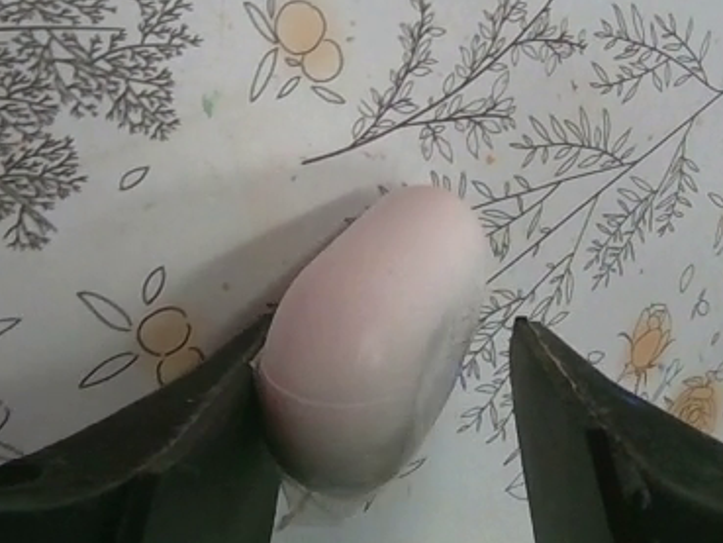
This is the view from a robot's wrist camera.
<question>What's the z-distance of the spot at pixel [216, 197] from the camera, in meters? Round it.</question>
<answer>0.14 m</answer>
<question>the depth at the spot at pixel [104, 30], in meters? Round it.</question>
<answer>0.13 m</answer>
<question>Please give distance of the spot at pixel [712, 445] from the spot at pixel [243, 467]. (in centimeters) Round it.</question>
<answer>6 cm</answer>
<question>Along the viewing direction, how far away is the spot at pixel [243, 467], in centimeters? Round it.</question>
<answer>11 cm</answer>
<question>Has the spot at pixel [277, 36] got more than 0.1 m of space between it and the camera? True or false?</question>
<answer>true</answer>
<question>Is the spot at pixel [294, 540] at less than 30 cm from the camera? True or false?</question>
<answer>true</answer>
